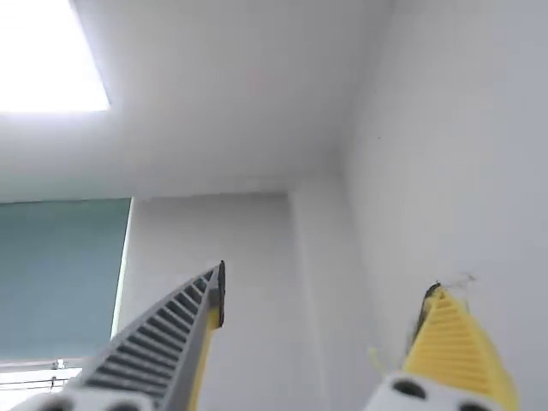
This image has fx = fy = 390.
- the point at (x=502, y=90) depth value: 0.72 m
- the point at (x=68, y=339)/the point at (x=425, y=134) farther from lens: The point at (x=68, y=339)
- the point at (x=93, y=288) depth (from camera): 1.83 m
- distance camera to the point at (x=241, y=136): 1.44 m
